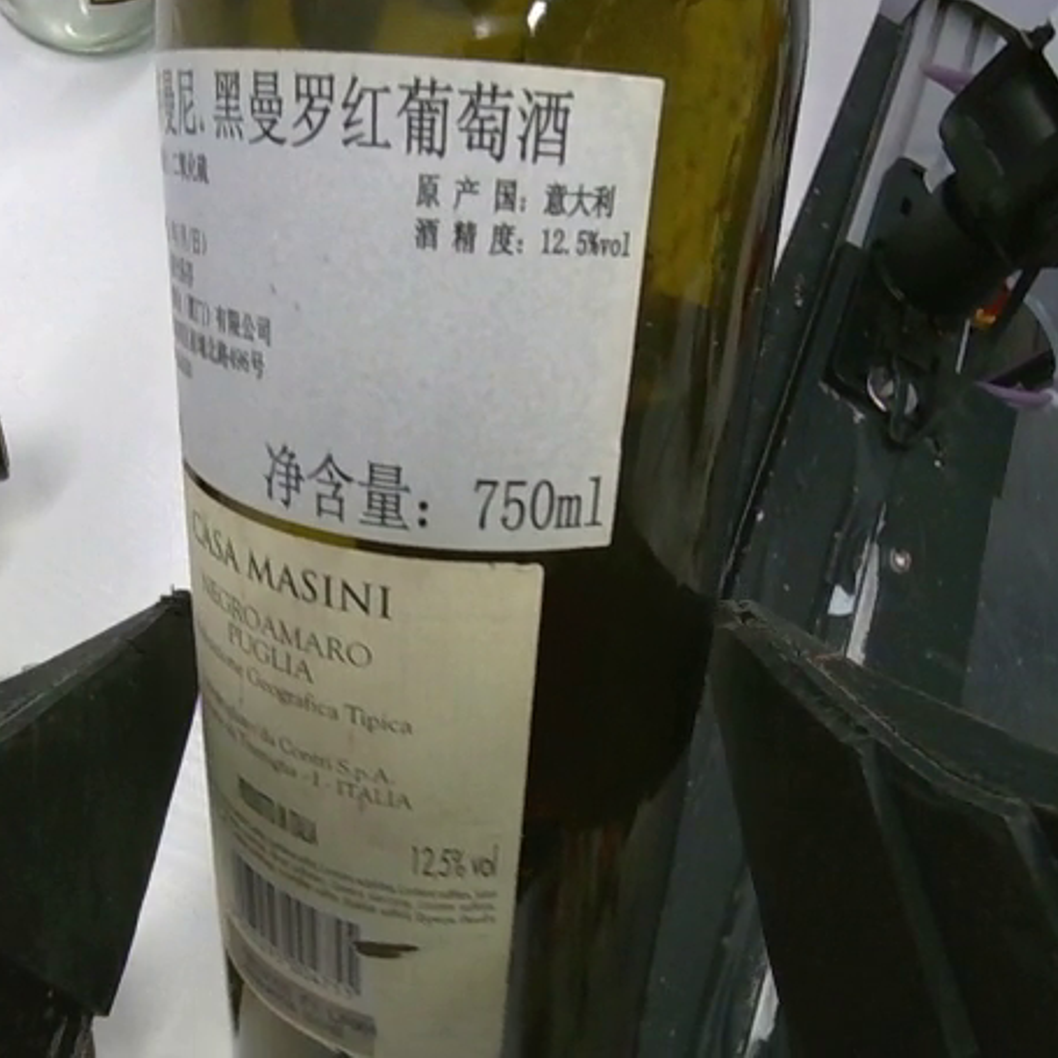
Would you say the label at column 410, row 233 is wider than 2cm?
Yes.
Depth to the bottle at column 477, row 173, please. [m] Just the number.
0.079
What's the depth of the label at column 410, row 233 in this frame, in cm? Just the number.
8.1
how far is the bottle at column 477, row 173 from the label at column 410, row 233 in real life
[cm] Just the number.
0.8
